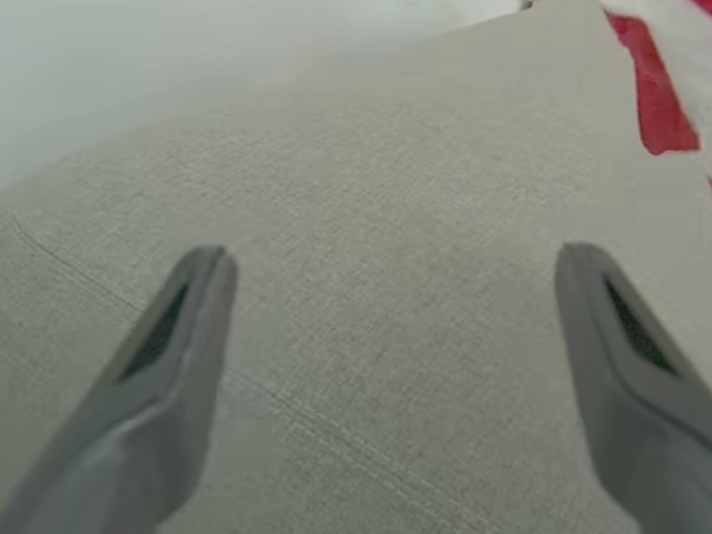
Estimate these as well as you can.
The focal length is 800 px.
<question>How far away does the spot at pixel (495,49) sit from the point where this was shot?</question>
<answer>0.712 m</answer>
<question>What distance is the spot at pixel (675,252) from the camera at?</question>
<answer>0.465 m</answer>
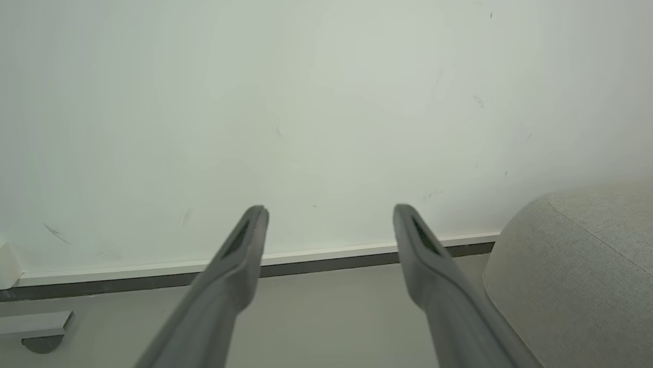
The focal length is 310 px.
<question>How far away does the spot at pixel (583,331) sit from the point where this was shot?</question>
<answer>0.422 m</answer>
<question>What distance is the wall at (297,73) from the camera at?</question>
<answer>0.577 m</answer>
